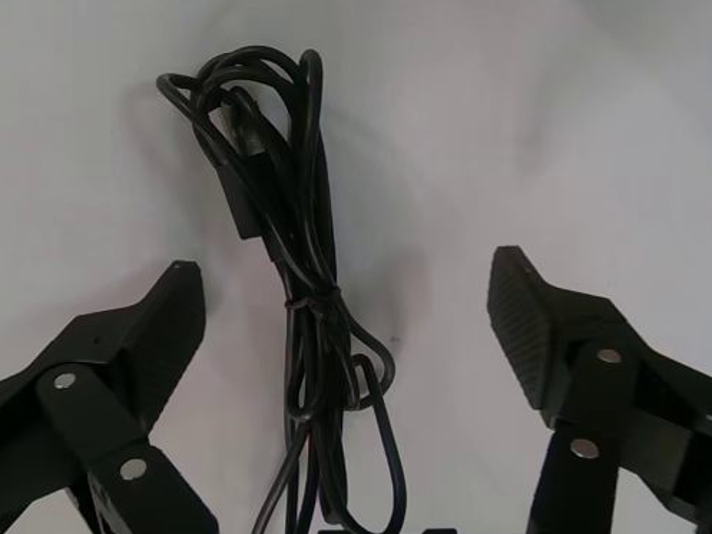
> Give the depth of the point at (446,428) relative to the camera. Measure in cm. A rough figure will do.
20
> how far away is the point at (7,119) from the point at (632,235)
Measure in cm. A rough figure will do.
20
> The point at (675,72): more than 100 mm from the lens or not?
Yes
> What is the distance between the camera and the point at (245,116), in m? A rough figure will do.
0.15
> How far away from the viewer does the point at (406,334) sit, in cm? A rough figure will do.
19
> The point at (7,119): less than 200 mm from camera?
Yes
